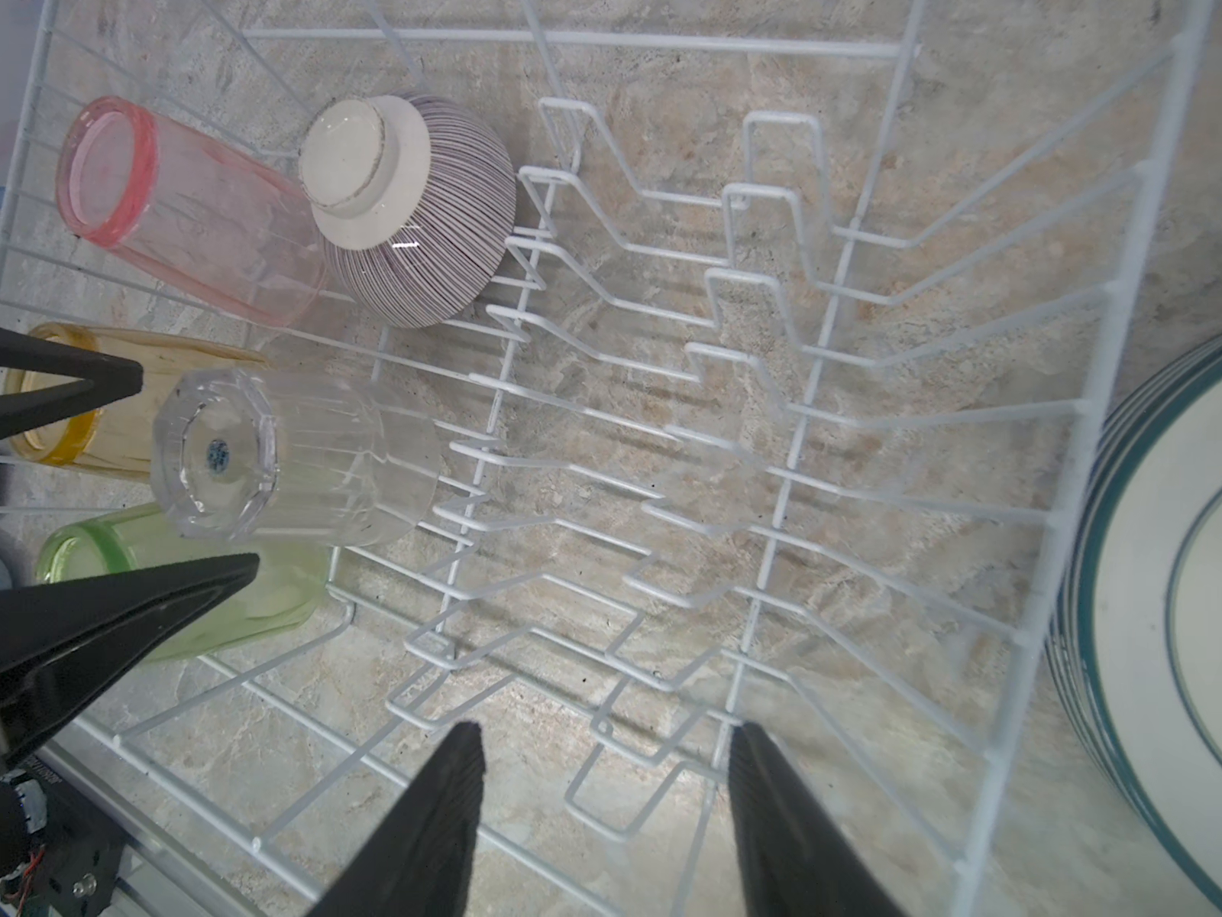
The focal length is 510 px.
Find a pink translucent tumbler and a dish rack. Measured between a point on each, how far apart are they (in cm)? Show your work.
Pink translucent tumbler: at (168, 199), depth ~ 23.4 cm
Dish rack: at (790, 371), depth ~ 24.3 cm
Gap in the image plane ~ 29.5 cm
Depth gap = 24.3 - 23.4 = 0.9 cm
Straight-line distance = sqrt(gap in the image plane**2 + depth gap**2) = sqrt(29.5**2 + 0.9**2) = 29.5 cm
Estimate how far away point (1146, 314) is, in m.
0.20
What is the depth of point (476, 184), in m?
0.24
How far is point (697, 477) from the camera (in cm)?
25.4
